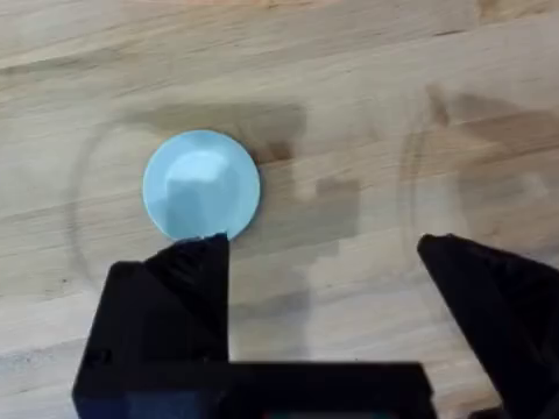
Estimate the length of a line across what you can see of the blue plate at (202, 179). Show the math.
Physical span ≈ 11.4 cm
Opposite edges: (143, 185), (259, 185)
Span in the image = 259 − 143 = 116 px
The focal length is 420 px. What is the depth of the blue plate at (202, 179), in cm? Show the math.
Depth = focal length × physical span / span in the image = 420 × 11.4 / 116 = 41.3 cm
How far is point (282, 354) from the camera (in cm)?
45.5
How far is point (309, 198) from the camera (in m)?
0.43
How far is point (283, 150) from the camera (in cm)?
42.5
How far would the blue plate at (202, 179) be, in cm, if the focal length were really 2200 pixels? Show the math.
Depth = focal length × physical span / span in the image = 2200 × 11.4 / 116 = 216.2 cm
